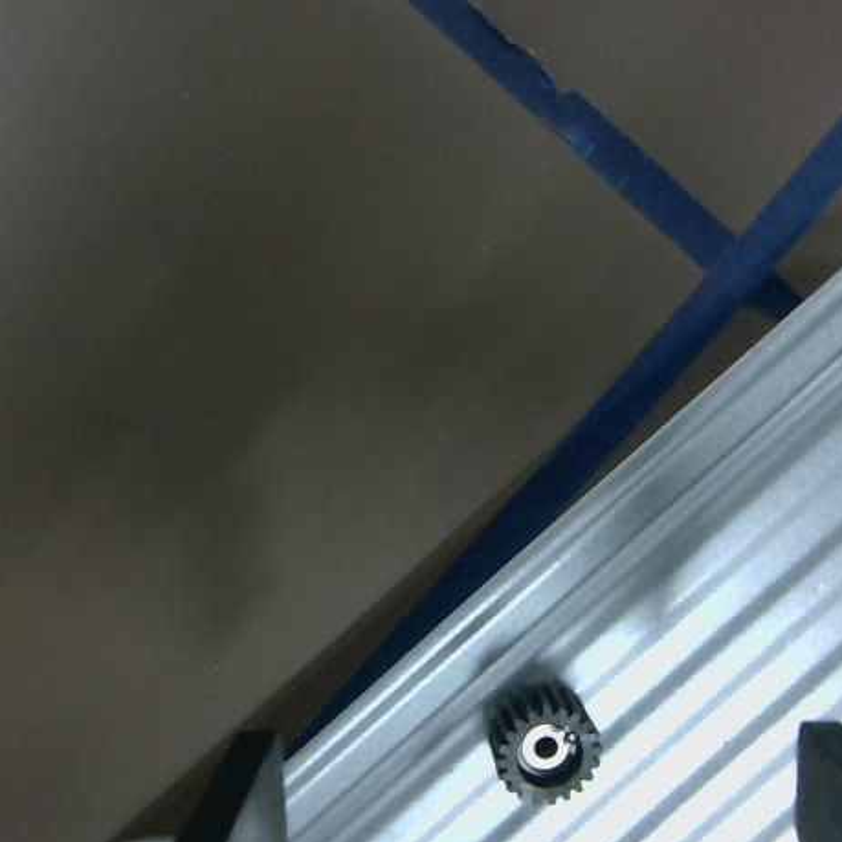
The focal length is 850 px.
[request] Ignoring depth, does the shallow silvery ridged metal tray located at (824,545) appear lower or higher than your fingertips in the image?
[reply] higher
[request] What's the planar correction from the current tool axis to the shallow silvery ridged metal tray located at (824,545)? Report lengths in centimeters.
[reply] right 6.4 centimetres, then up 3.3 centimetres
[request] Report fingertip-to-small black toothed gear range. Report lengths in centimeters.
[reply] 1.5 centimetres
